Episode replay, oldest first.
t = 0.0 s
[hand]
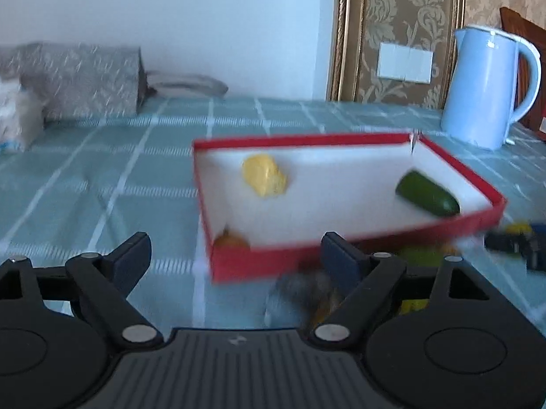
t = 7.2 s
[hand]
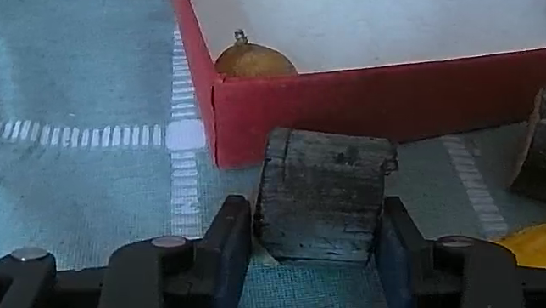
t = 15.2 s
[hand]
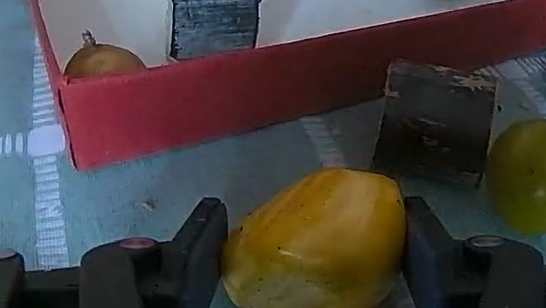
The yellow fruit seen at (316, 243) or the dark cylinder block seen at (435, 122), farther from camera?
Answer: dark cylinder block
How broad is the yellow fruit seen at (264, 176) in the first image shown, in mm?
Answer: 36
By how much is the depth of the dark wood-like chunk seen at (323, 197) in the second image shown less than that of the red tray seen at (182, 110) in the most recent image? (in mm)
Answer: 46
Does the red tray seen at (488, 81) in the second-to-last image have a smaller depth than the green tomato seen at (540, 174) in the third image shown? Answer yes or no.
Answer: No
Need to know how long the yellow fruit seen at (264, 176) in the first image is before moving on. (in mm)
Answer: 50
